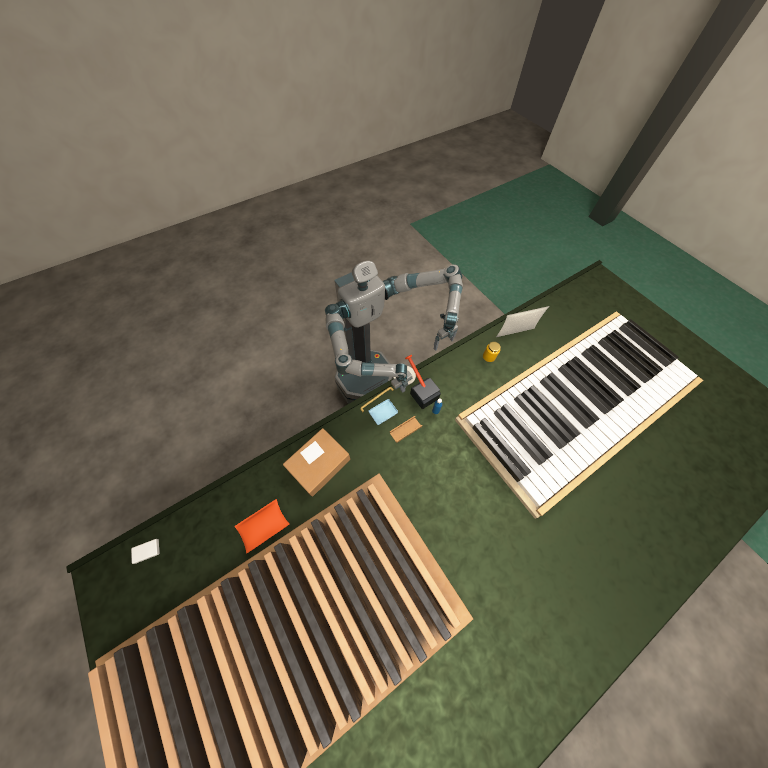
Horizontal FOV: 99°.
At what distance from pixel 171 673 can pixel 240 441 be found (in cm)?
185.4

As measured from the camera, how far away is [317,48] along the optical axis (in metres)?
4.029

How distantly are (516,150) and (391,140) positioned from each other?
2.165 m

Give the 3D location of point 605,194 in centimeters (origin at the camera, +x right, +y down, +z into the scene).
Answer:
(303.3, -259.4, 450.1)

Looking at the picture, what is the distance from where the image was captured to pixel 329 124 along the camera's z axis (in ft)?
15.603

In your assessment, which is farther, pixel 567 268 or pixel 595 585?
pixel 567 268

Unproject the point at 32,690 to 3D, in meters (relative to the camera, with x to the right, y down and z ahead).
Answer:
(-2.440, 2.128, 2.282)

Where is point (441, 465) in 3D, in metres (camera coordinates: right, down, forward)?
(0.389, 0.552, 2.226)

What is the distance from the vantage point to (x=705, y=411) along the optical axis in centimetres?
245.0

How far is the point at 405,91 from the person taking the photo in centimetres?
500.7

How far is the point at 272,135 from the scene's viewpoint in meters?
4.458

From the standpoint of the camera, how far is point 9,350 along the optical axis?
3.585 metres

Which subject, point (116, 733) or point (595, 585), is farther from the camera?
point (595, 585)

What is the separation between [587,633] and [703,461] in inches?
57.05

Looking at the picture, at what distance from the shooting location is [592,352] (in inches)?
98.28

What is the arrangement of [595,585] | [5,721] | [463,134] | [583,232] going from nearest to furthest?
[595,585] → [5,721] → [583,232] → [463,134]

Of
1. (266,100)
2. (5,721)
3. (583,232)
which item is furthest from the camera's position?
(583,232)

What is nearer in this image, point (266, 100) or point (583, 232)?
point (266, 100)

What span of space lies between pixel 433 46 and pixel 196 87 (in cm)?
338.8

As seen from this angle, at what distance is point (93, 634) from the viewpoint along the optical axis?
176.5 centimetres

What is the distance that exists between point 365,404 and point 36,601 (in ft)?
9.692

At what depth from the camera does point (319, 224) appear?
15.285 feet

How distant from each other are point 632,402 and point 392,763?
2547 millimetres
